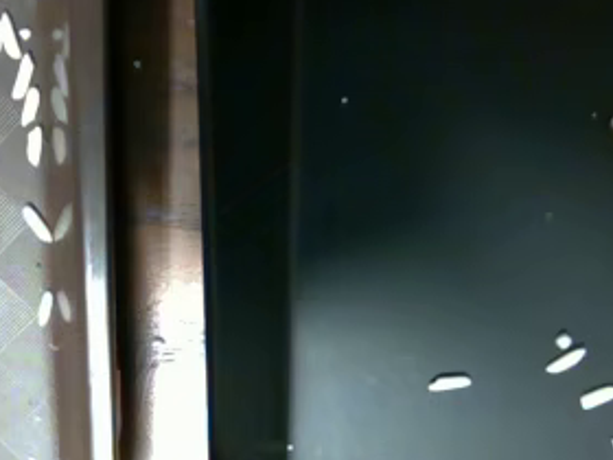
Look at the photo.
- Say whether point (491, 268) is located less than 0.06 metres from the camera that shot this. (Y/N)
= N.
- How far is point (47, 215) from me, looking through this camera? (Unit: m)
= 0.114
- What's the depth of point (33, 171) in this frame? (Unit: m)
= 0.112
